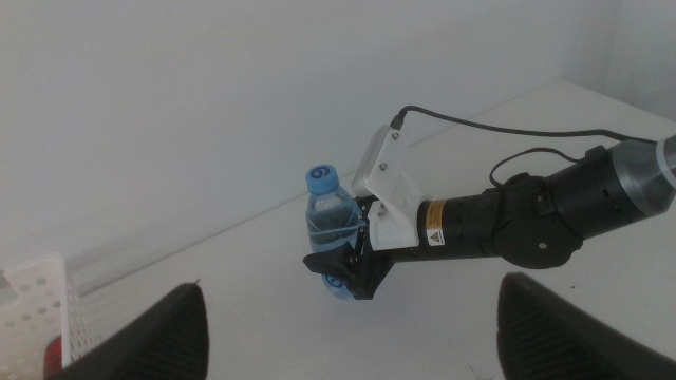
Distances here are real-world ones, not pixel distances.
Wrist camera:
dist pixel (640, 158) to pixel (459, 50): 0.44 metres
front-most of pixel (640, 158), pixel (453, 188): pixel (640, 158)
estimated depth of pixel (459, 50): 0.71 metres
